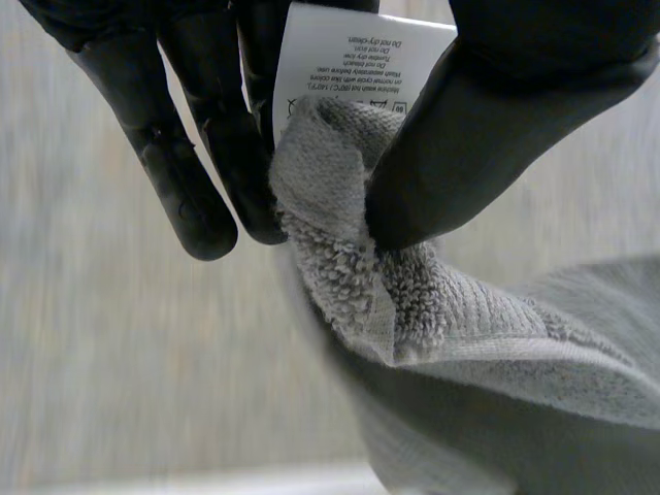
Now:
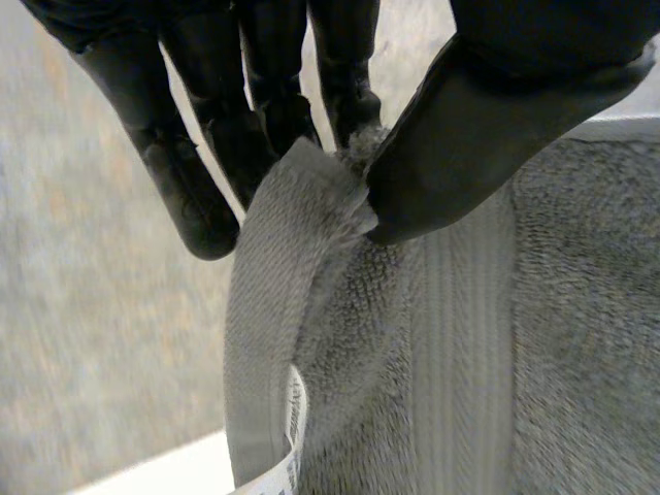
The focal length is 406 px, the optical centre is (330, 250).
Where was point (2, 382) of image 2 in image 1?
out of view
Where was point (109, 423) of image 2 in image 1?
[85, 425]
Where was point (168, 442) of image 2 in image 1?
[144, 470]
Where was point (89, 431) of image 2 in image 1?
[59, 428]
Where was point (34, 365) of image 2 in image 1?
[26, 332]
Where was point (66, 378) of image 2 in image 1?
[55, 358]
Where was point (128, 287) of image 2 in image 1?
[155, 272]
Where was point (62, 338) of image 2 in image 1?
[66, 310]
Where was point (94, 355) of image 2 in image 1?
[94, 339]
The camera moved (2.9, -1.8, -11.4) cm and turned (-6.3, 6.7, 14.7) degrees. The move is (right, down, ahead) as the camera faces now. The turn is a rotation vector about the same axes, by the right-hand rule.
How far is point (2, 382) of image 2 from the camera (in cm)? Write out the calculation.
Same point in image 1: out of view, so can't triangulate
Depth by eye ≈ 55.4 cm
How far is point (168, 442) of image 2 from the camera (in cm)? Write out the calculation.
Same point in image 1: (144, 470)
Lens distortion: small
Corrected for the turn = (144, 470) rotated by (6.3, -6.7, -14.7) degrees = (154, 470)
Shift in y = 470 - 442 = 28 px
Pixels from centre = 470 - 250 = 220 px
Depth = (focal length · move down - pixels from centre · move ahead) / shift = (406 · (-1.8) - 220 · (-11.4)) / 28 = (-730.8 - (-2508)) / 28 = 1777.2 / 28 = 63.5 cm
